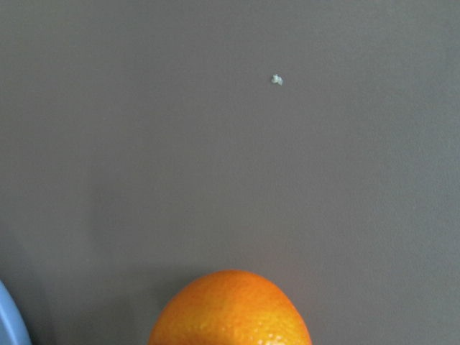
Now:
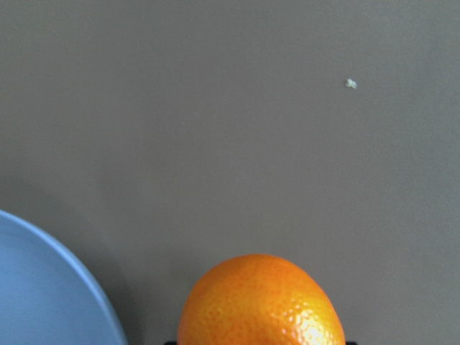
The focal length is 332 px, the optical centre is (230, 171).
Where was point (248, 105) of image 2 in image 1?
[171, 100]
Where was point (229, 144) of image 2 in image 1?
[151, 141]
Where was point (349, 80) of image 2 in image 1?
[275, 76]
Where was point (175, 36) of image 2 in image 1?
[96, 26]
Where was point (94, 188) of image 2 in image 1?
[10, 186]
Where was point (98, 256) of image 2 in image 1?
[13, 258]
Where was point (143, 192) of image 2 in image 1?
[61, 190]
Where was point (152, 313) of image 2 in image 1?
[68, 318]
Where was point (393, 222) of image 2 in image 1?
[317, 225]
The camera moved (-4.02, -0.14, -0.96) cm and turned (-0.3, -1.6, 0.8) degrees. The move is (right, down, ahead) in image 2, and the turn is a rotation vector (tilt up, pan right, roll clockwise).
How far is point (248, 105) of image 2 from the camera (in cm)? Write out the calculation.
Match in image 1: (171, 100)
Lens distortion: small
Without the rotation = (171, 100) rotated by (0.3, 1.6, -0.8) degrees = (179, 99)
Disparity in x = 179 - 248 = -69 px
Pixels from centre = 179 - 230 = -51 px
Depth = (focal length * move right - pixels from centre * move ahead) / disparity = (332 * (-4.02) - (-51) * (-0.96)) / (-69) = (-1334.64 - 48.96) / (-69) = -1383.6 / (-69) = 20.1 cm
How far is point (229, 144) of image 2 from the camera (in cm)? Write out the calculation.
Match in image 1: (151, 141)
Lens distortion: small
Without the rotation = (151, 141) rotated by (0.3, 1.6, -0.8) degrees = (160, 140)
Disparity in x = 160 - 229 = -69 px
Pixels from centre = 160 - 230 = -70 px
Depth = (focal length * move right - pixels from centre * move ahead) / disparity = (332 * (-4.02) - (-70) * (-0.96)) / (-69) = (-1334.64 - 67.2) / (-69) = -1401.84 / (-69) = 20.3 cm
